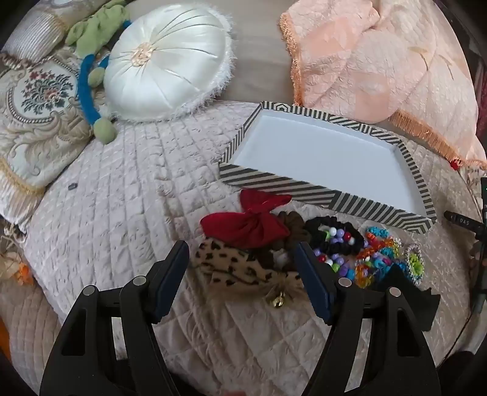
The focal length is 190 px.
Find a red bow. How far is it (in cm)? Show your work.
Position in the image: (252, 228)
Edges: (204, 217), (279, 220)
Size in pixels = sqrt((279 - 204)^2 + (220 - 217)^2) = 75 px
Actual size ≈ 7.5 cm
Distance = focal length * actual size / size in pixels = 190 * 7.5 / 75 = 19.0 cm
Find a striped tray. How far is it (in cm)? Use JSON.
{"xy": [236, 175], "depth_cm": 23.5}
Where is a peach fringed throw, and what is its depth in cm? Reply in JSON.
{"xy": [344, 69], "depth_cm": 34.1}
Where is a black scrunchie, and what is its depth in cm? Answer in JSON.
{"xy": [327, 248], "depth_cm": 17.2}
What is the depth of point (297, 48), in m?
0.340
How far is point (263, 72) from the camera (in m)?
0.435
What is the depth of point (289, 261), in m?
0.170
